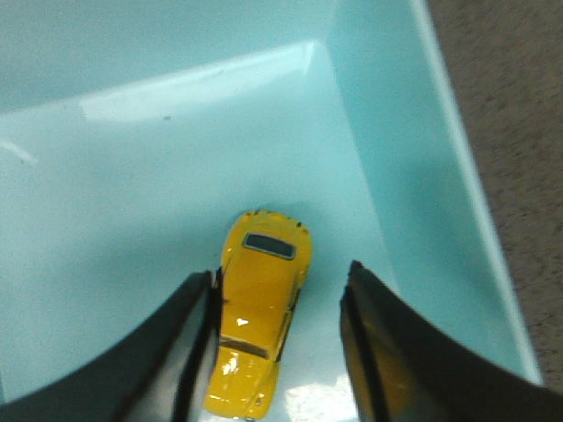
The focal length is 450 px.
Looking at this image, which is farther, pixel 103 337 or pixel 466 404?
pixel 103 337

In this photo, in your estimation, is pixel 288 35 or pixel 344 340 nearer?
pixel 344 340

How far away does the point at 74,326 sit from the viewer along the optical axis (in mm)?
244

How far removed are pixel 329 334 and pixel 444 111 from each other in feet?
0.45

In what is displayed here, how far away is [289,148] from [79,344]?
6.12 inches

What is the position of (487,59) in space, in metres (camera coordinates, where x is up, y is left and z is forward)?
(0.094, -0.127, 0.277)

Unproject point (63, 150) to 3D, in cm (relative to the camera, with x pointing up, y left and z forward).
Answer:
(3.4, 12.3, 25.5)

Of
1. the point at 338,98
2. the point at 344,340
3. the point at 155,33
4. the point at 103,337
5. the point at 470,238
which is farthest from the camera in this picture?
the point at 338,98

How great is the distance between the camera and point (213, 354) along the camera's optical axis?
0.379 feet

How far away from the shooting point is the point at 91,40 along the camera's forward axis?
209mm

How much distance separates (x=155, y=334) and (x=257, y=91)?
20.1 cm

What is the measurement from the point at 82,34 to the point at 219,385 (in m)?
0.17

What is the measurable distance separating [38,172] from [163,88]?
0.275 ft

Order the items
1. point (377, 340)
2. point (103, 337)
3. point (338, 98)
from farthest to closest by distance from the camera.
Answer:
1. point (338, 98)
2. point (103, 337)
3. point (377, 340)

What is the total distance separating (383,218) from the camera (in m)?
0.25

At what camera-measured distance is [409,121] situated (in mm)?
200

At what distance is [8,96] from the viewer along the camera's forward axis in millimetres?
237

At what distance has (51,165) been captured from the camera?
0.25 metres

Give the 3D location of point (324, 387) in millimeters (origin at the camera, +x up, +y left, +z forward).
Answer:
(-94, -23, 246)

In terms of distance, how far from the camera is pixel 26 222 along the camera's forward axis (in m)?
0.25

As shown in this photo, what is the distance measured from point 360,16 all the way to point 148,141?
133 mm

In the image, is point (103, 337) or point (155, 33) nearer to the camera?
point (155, 33)

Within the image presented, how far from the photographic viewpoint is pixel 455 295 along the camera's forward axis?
0.20 m
